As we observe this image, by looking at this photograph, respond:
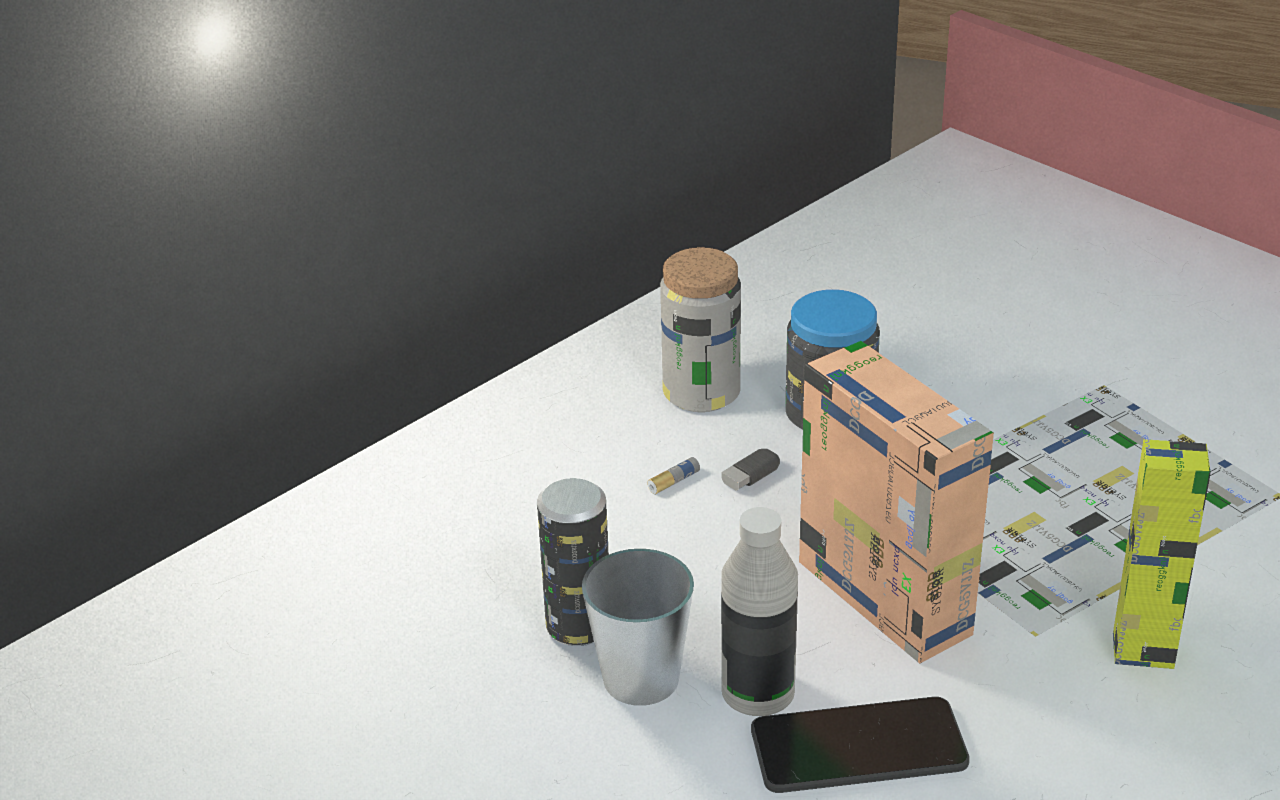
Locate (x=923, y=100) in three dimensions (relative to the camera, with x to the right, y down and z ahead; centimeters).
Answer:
(62.5, -66.0, 421.3)

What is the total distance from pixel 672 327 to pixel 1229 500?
50.8 centimetres

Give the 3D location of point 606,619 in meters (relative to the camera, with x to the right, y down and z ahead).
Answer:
(-0.025, 0.161, 1.404)

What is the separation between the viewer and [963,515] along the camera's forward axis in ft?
4.684

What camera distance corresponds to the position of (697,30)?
6.514 ft

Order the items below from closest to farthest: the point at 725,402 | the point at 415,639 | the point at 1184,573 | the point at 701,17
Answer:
the point at 1184,573 < the point at 415,639 < the point at 725,402 < the point at 701,17

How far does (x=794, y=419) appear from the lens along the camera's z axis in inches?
68.46

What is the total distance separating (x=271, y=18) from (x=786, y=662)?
26.89 inches

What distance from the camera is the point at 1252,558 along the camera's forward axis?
1583 millimetres

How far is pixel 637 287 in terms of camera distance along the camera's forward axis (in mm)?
2088

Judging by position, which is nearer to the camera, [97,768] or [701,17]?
[97,768]

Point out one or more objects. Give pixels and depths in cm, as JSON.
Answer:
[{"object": "cup", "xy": [641, 645], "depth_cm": 141.3}, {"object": "battery", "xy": [673, 475], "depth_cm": 167.5}]

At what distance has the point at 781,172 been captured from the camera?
2190 millimetres

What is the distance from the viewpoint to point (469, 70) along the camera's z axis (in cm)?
177.9

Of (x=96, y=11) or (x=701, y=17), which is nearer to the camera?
(x=96, y=11)

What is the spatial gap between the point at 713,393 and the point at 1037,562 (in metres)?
0.342

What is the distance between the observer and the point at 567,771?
4.620 ft

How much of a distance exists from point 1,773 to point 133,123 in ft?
1.702
